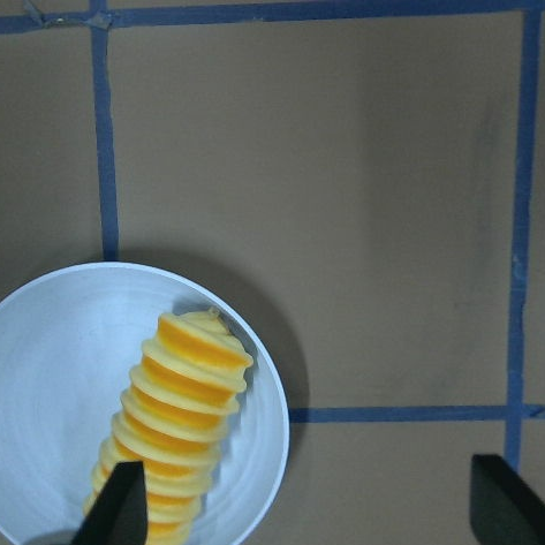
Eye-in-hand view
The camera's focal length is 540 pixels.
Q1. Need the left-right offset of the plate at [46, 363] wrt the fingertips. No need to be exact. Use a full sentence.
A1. Seen from the wrist camera, the plate at [46, 363] is offset from the fingertips by 15 centimetres to the left.

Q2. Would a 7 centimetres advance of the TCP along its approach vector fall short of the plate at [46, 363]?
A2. yes

